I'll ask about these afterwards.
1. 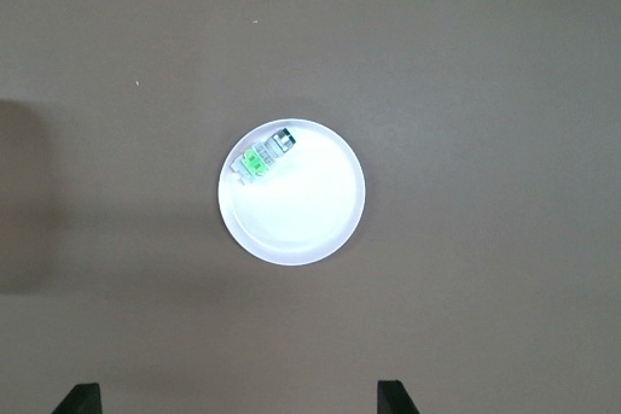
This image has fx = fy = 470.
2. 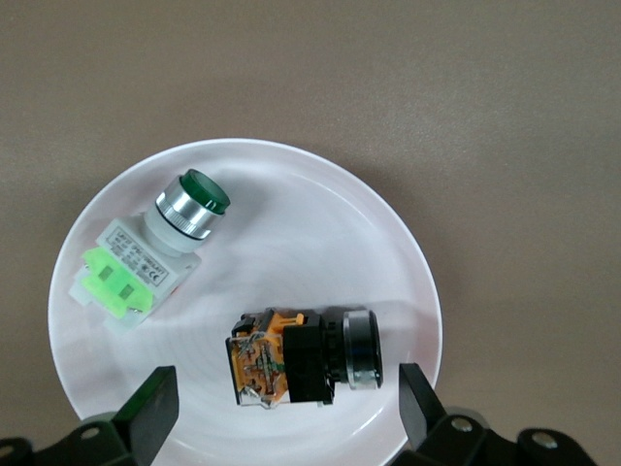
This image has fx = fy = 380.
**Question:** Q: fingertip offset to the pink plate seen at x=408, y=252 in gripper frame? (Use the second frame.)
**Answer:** The hand-frame displacement from the fingertips to the pink plate seen at x=408, y=252 is 5.4 centimetres right, 5.1 centimetres up and 1.3 centimetres forward.

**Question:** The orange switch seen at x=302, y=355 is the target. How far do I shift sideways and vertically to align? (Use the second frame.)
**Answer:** In the wrist camera view, aligning the jaws with the orange switch seen at x=302, y=355 takes a move of 0.6 centimetres right and 0.7 centimetres up.

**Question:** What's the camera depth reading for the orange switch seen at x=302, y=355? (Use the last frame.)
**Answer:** Relative to the camera, the orange switch seen at x=302, y=355 sits at a depth of 16.3 centimetres.

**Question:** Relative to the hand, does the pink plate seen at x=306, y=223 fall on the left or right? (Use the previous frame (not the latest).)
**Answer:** Aligning the TCP with the pink plate seen at x=306, y=223 requires a shift to the right.

